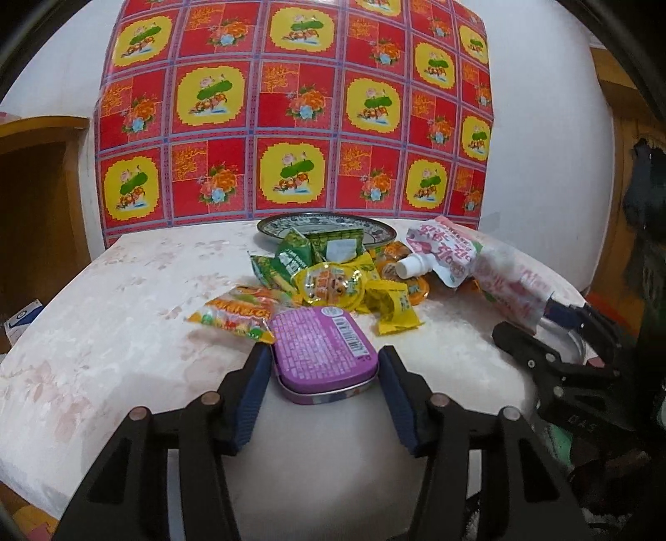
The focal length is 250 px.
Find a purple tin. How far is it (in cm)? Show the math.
Pixel: (322, 350)
Endpoints: (275, 352), (374, 348)
Size in the image = sqrt((374 - 275)**2 + (352 - 348)**2) = 99 px
Physical size ~ 4.7 cm
Distance = focal length * physical size / size in the image = 250 * 4.7 / 99 = 11.9 cm
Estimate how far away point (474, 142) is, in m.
0.47
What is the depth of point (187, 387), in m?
0.11
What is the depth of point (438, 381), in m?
0.12
